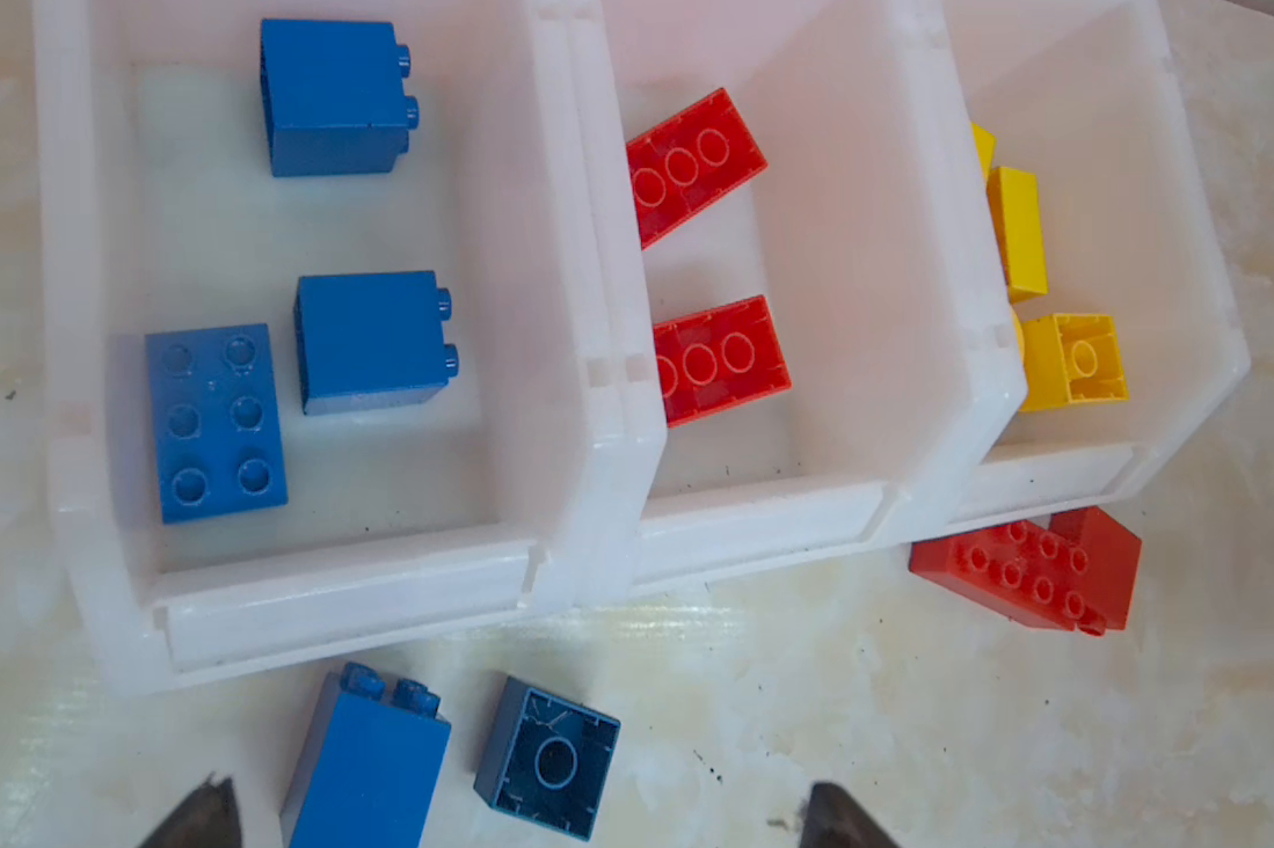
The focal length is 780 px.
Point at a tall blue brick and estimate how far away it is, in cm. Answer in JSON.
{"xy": [369, 796], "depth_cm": 19.4}
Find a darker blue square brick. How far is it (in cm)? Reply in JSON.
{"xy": [550, 760], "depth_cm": 22.6}
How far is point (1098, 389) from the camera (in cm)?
28.8
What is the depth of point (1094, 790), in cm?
30.6
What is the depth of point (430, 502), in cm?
24.0
